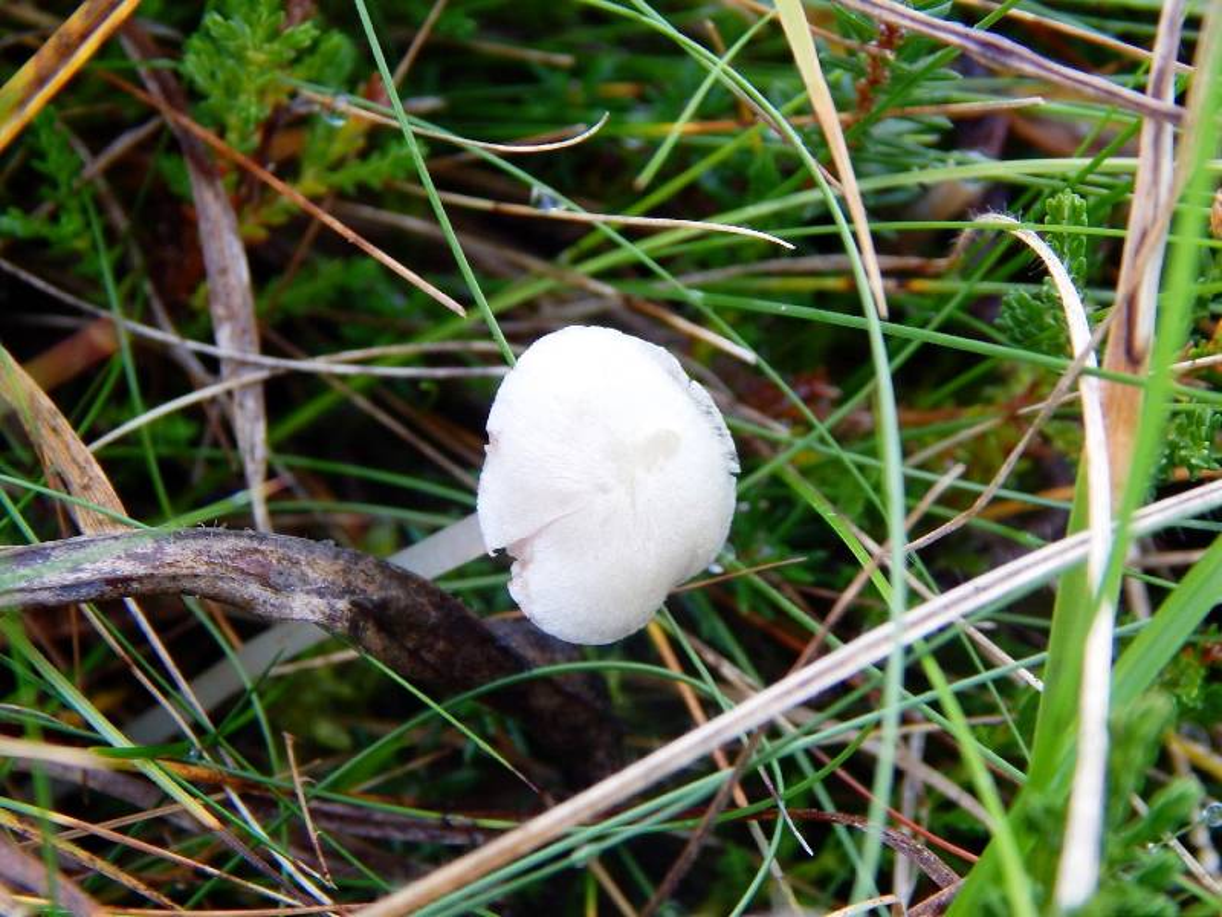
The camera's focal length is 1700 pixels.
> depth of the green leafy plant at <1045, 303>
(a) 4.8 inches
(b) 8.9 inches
(a)
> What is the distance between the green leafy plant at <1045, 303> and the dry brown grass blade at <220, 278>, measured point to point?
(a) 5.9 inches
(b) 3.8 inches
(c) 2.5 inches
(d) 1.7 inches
(c)
